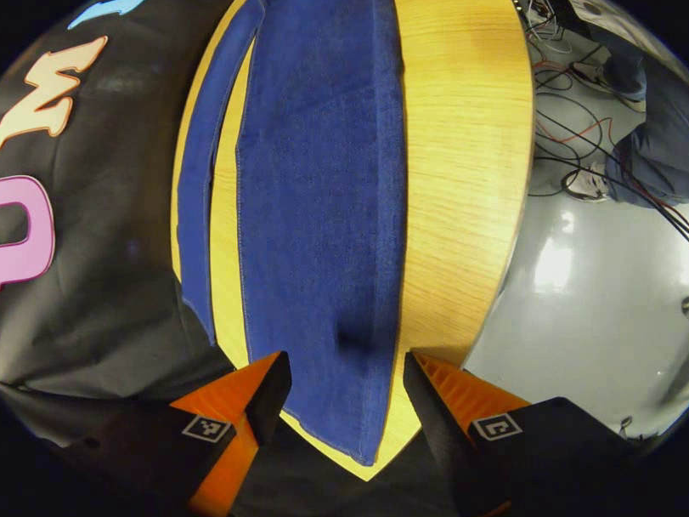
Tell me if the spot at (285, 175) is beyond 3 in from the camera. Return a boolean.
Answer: True
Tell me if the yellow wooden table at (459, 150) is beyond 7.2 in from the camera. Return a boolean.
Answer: False
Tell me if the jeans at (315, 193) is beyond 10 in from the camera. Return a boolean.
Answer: False
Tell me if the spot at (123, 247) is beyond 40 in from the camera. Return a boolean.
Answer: False
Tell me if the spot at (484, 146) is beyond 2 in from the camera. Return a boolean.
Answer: True
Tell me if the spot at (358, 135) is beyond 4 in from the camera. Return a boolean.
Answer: True
